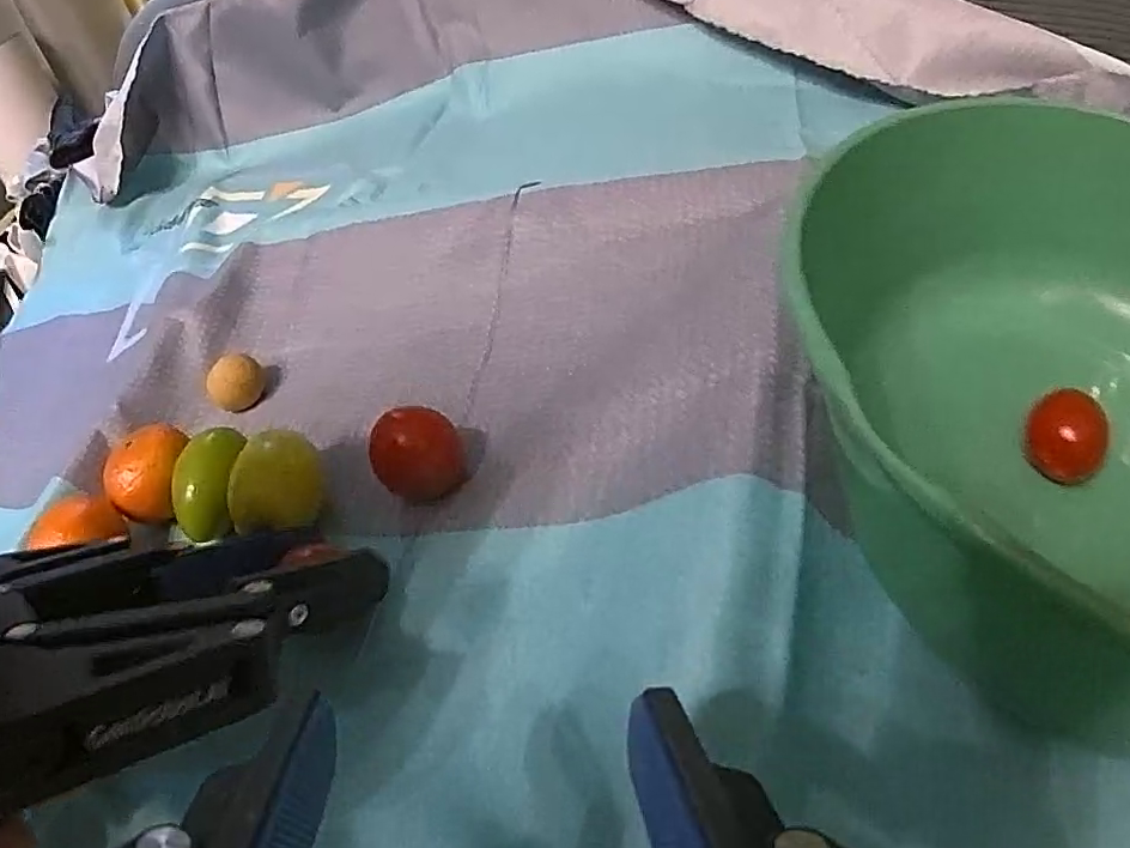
[INFO] distance between the red tomato at x=413, y=443 and the green bowl at x=978, y=259: 20.4 centimetres.
[INFO] width of the red tomato at x=413, y=443: 3.1 centimetres.
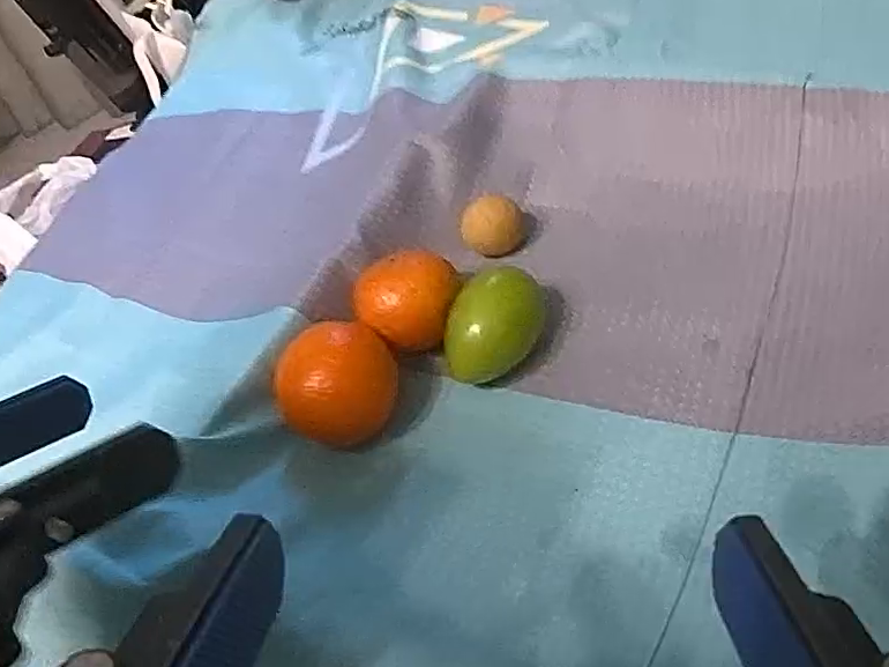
[INFO] width of the green fruit at x=499, y=315: 3.2 centimetres.
